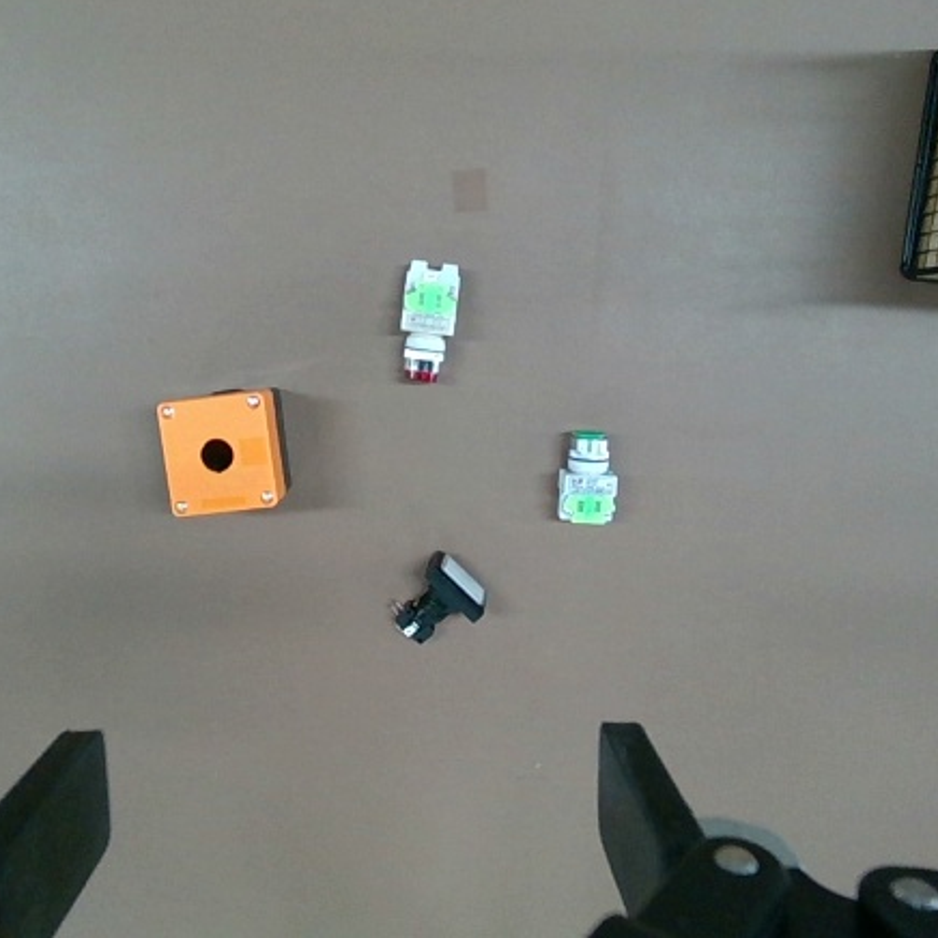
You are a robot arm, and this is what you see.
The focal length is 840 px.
In this image, is the red button at (x=427, y=313) less than 100cm from the tips of the fingers?
Answer: yes
